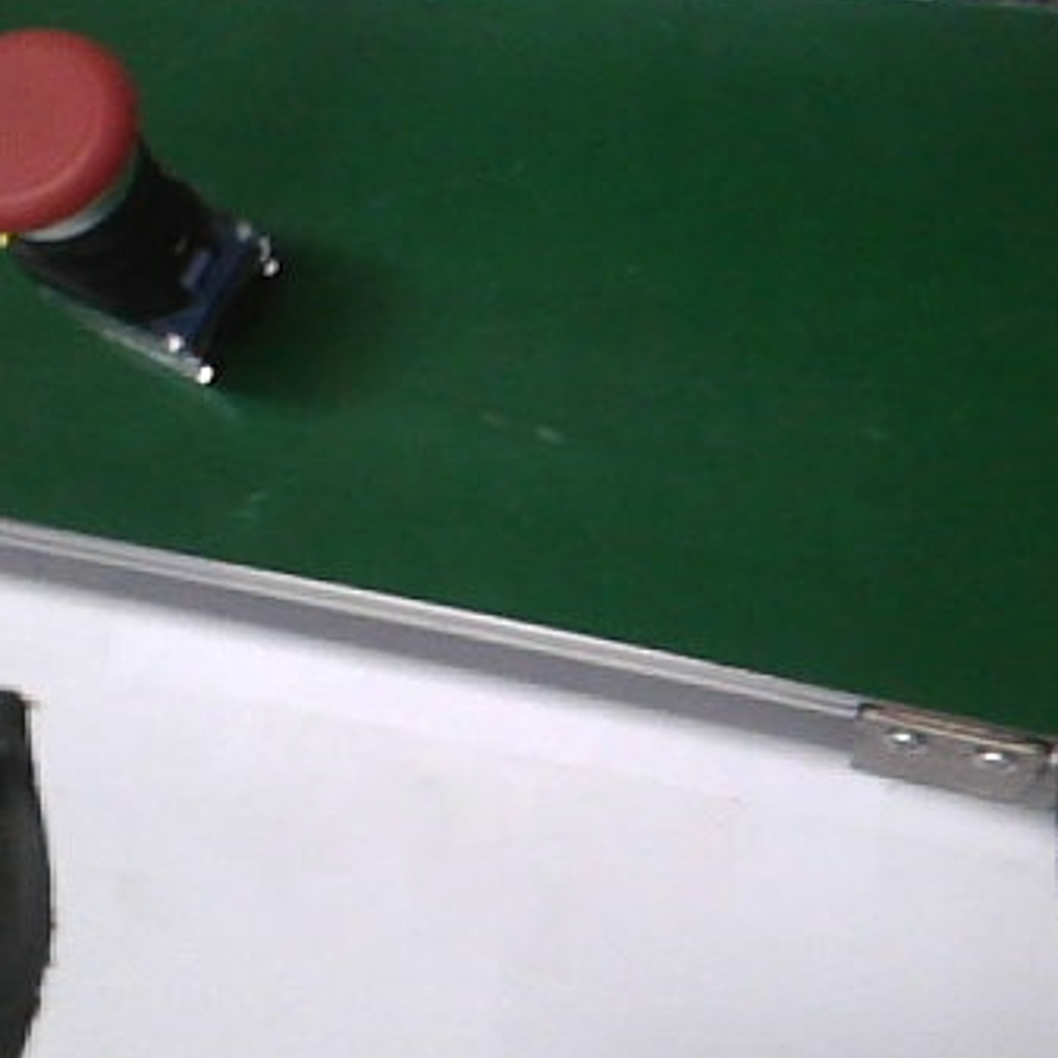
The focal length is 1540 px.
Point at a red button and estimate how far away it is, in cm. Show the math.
Pixel: (26, 133)
Opposite edges: (25, 29), (25, 230)
Size in pixels = 230 - 29 = 201 px
Actual size ≈ 3.3 cm
Depth = focal length × actual size / size in pixels = 1540 × 3.3 / 201 = 25.3 cm
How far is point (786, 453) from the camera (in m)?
0.29
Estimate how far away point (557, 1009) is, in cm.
32.9
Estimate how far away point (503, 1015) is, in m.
0.33
